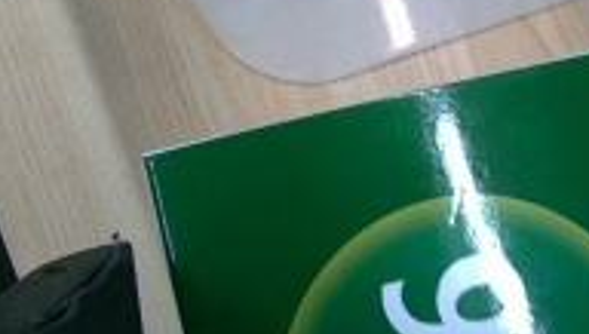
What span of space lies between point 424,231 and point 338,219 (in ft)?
0.041

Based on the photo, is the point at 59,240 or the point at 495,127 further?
the point at 59,240

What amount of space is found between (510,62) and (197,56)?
8.1 cm

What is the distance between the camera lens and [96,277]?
82 mm

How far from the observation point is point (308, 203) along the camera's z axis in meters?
0.096

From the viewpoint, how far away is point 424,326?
0.092 metres

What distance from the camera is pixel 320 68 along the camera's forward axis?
17.5 centimetres

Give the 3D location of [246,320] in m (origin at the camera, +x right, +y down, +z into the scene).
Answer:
(-0.007, 0.022, 0.095)

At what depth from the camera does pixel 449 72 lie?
17.4 cm

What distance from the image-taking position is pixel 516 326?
0.090 metres

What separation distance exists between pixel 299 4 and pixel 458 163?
95 millimetres

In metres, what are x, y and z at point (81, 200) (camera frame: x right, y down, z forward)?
(-0.051, 0.009, 0.173)

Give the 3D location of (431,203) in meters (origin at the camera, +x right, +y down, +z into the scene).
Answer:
(0.020, 0.005, 0.094)

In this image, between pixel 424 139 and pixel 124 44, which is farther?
pixel 124 44

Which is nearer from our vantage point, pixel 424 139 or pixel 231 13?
pixel 424 139

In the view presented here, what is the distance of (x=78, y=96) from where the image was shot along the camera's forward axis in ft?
0.580

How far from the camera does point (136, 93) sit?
6.98 inches

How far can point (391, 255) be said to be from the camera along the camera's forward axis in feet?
0.307

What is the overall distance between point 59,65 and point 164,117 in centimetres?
2.8

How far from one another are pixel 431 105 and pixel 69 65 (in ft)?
0.368

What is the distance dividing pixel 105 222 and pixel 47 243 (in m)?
0.014
